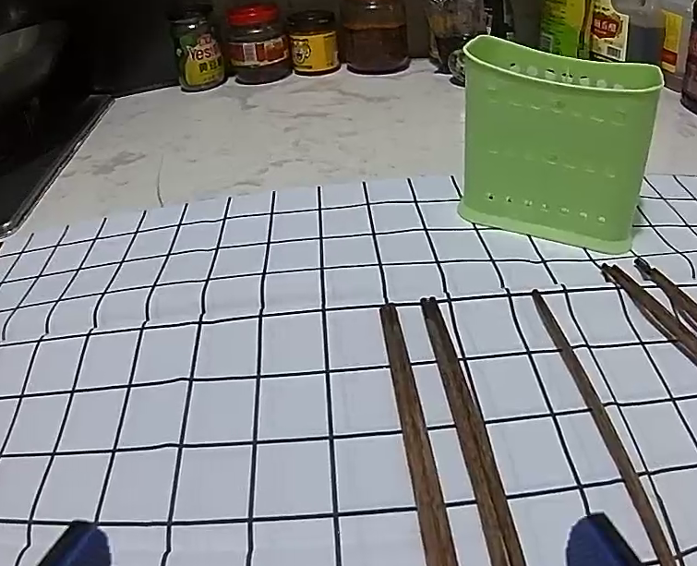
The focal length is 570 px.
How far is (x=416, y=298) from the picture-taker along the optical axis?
365mm

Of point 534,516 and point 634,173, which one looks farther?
point 634,173

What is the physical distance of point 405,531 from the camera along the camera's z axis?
238 mm

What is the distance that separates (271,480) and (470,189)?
274 millimetres

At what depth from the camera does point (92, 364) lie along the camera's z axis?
0.34 meters

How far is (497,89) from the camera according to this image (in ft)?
1.22

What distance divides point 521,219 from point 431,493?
247 mm

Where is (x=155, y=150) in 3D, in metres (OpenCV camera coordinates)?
(-0.224, -0.161, 0.633)

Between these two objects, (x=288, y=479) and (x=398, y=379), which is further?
(x=398, y=379)

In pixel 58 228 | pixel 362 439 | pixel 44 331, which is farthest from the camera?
pixel 58 228

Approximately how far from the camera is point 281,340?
344mm

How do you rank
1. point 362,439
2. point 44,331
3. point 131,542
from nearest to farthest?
point 131,542 → point 362,439 → point 44,331

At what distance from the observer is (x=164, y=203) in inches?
20.39

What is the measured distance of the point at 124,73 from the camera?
0.82 m

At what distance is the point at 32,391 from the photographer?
1.056ft

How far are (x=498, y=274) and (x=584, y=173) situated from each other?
10.1 cm

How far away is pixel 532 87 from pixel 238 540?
1.088ft

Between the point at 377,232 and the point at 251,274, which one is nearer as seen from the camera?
the point at 251,274

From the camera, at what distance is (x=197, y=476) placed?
266 millimetres

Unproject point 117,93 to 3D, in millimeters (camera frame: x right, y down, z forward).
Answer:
(-368, -319, 838)

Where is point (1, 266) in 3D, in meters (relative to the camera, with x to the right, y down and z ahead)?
(-0.317, -0.026, 0.455)

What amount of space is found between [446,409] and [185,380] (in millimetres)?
151

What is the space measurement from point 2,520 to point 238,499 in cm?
13.4
